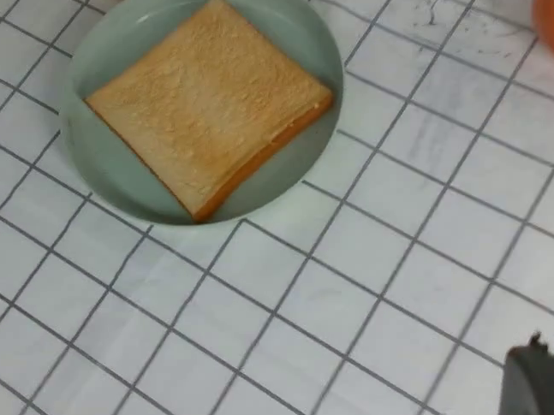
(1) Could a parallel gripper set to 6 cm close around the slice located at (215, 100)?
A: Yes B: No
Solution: B
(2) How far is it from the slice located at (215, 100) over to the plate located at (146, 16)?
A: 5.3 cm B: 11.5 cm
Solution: B
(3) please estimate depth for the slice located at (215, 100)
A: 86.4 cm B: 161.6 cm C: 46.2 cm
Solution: C
